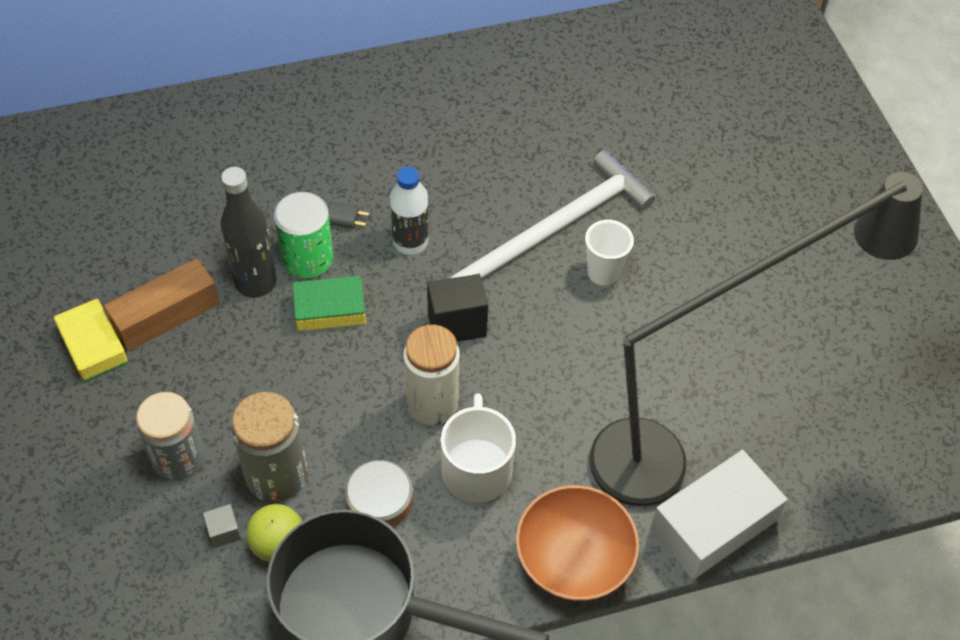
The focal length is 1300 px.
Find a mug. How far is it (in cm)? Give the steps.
Position in the image: (477, 450)
Endpoints: (478, 394), (478, 502)
Size in the image = 502 - 394 = 108 px
Real size ≈ 13.7 cm
Depth = focal length * real size / size in the image = 1300 * 13.7 / 108 = 164.9 cm
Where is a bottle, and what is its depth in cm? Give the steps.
Position in the image: (246, 238)
Endpoints: (223, 237), (266, 227)
Size in the image = sqrt((266 - 223)^2 + (237 - 227)^2) = 44 px
Real size ≈ 5.8 cm
Depth = focal length * real size / size in the image = 1300 * 5.8 / 44 = 171.4 cm
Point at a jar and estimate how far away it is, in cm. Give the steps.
Position in the image: (269, 446)
Endpoints: (238, 453), (301, 440)
Size in the image = sqrt((301 - 238)^2 + (453 - 440)^2) = 64 px
Real size ≈ 7.7 cm
Depth = focal length * real size / size in the image = 1300 * 7.7 / 64 = 156.4 cm
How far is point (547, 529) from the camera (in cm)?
164.1
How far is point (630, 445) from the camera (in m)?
1.70
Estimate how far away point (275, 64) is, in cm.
208.0
